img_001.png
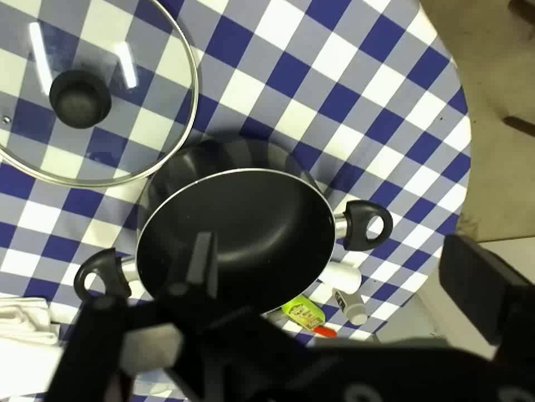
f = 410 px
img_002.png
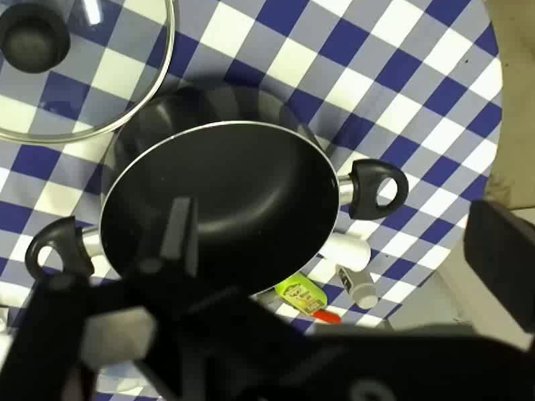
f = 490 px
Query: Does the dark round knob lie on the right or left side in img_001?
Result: left
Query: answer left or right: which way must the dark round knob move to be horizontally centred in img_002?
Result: right
